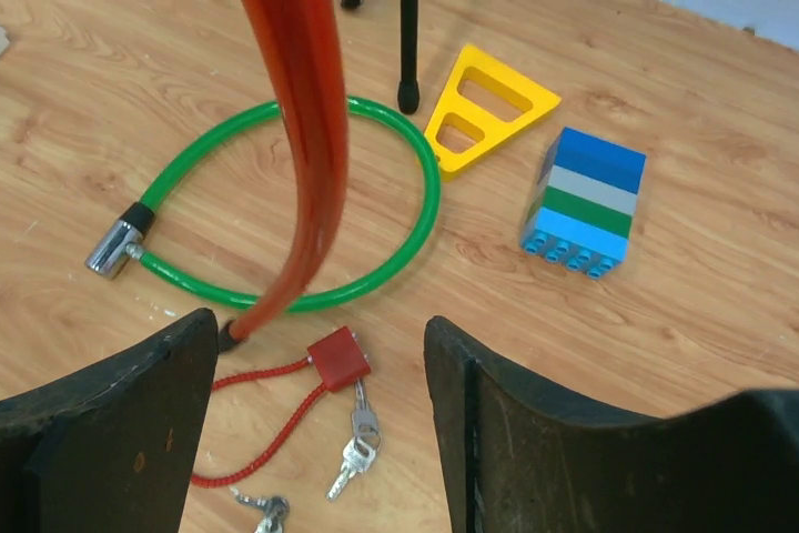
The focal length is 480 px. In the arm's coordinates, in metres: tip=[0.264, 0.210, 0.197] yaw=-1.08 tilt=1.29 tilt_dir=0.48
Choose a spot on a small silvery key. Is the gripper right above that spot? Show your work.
Small silvery key: at (272, 505)
Going straight down, the gripper lands at: (323, 399)
Offset right in the picture: about -0.030 m
Offset up in the picture: about -0.063 m
Picture right, in the arm's axes = (cos(yaw), sin(yaw)) = (cos(-1.08), sin(-1.08)) = (0.471, -0.882)
Picture up, in the arm's axes = (-sin(yaw), cos(yaw)) = (0.882, 0.471)
Move = offset right * picture right + offset up * picture up = -0.030 * (0.471, -0.882) + (-0.063) * (0.882, 0.471) = (-0.070, -0.003) m
New position = tip + move = (0.264, 0.210) + (-0.070, -0.003) = (0.194, 0.207) m
Length of the move = sqrt((-0.070)^2 + (-0.003)^2) = 0.070 m
Lined up (within 0.02 m)? 0.070 >= 0.02, so no
